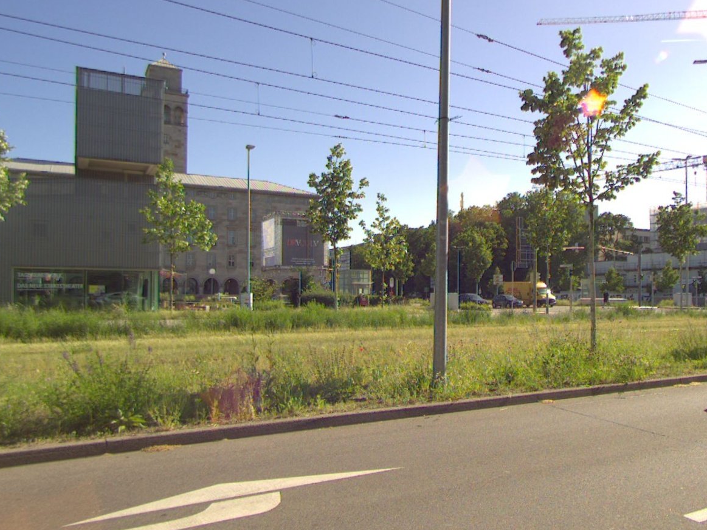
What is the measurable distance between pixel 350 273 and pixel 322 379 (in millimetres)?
62774

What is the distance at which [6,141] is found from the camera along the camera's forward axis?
1563cm

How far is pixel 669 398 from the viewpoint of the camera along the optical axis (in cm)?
739

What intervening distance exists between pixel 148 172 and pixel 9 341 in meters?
28.2

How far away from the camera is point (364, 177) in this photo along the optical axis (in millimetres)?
20432

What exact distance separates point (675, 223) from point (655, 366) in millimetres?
24477

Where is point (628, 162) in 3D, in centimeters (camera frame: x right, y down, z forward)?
(510, -183, 1088)

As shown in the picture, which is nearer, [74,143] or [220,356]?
[220,356]

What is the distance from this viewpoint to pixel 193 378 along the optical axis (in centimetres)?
792

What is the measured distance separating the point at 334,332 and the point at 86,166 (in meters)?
29.4

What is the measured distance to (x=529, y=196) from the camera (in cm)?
2530

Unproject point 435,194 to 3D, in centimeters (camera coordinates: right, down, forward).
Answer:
(107, -89, 777)

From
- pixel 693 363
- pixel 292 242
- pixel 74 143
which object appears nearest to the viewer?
pixel 693 363

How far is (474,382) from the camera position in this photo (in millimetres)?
7739

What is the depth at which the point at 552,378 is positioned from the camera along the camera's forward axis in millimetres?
8195

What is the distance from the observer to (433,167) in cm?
772

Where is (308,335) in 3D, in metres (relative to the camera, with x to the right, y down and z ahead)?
(-1.03, 1.57, 13.84)

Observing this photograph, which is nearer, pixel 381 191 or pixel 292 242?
pixel 381 191

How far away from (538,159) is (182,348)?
7.33 m

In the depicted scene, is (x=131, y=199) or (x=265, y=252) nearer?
(x=131, y=199)

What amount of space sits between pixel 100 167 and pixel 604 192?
113 feet

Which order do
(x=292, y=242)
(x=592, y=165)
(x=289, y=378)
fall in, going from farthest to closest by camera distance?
(x=292, y=242) → (x=592, y=165) → (x=289, y=378)

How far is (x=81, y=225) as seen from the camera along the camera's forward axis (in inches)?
1352
